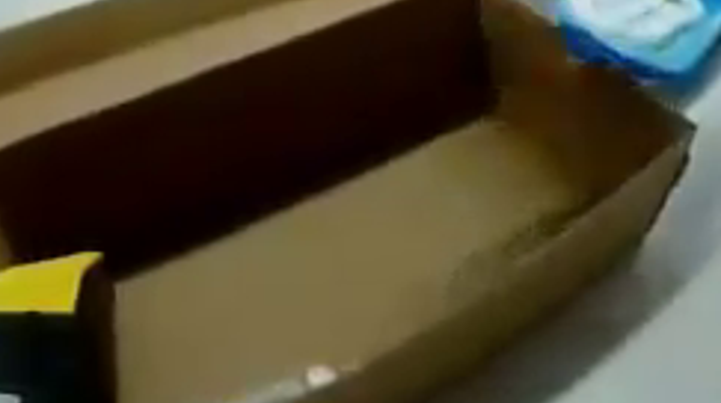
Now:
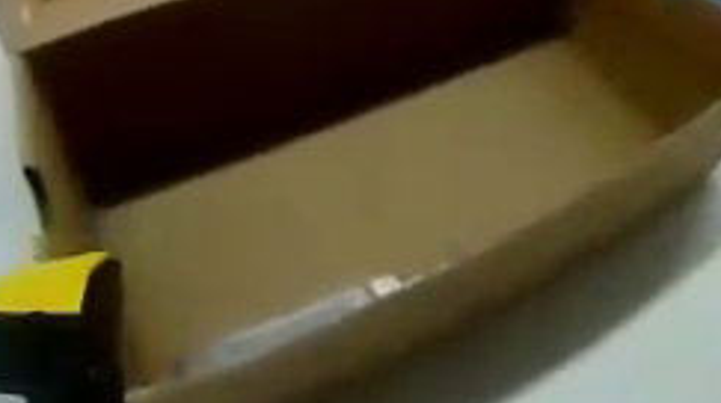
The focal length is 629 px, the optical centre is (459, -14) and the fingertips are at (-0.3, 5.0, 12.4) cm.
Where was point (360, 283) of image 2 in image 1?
[299, 374]
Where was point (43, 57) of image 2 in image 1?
out of view
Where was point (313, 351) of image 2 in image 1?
out of view
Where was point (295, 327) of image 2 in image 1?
out of view
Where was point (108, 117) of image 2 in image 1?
[51, 221]
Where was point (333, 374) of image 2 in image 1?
out of view
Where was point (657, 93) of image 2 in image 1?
[583, 164]
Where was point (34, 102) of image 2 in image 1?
out of view
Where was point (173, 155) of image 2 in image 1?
[117, 253]
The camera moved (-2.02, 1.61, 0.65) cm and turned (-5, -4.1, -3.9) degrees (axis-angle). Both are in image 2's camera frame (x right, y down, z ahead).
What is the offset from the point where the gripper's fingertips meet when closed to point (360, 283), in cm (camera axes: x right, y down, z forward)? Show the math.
In image 1: (299, 374)
Lens distortion: too large to triangulate
Estimated depth ≈ 24.2 cm
Right of the camera ≈ -4.1 cm
Down from the camera ≈ 12.6 cm
Offset = (right, down, depth) − fingertips = (-4.1, 12.6, 24.2) − (-0.3, 5.0, 12.4) = (-3.8, 7.6, 11.8) cm
Would closing now pinch that exact spot? no
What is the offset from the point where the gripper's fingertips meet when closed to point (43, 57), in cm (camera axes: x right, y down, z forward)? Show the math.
In image 1: out of view, so can't triangulate
Estimated depth ≈ 21.6 cm
Right of the camera ≈ -17.1 cm
Down from the camera ≈ 2.9 cm
Offset = (right, down, depth) − fingertips = (-17.1, 2.9, 21.6) − (-0.3, 5.0, 12.4) = (-16.8, -2.1, 9.2) cm
Would closing now pinch that exact spot? no
